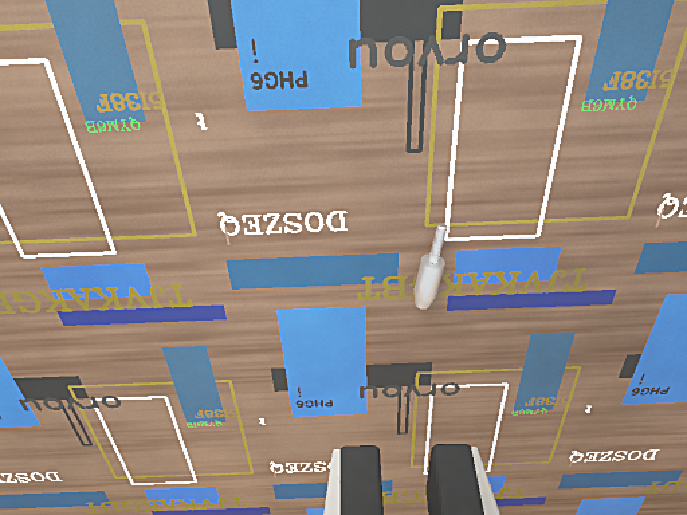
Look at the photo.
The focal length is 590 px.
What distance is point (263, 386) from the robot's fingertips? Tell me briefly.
191 millimetres in a straight line.
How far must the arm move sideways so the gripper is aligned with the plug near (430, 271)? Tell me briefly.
Just about 24 millimetres to the right.
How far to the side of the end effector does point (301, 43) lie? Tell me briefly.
23 millimetres to the left to line up with point (301, 43).
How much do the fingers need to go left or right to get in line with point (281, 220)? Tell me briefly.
34 millimetres to the left to line up with point (281, 220).
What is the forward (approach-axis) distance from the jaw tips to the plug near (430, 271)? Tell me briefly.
That'd be 118 millimetres.
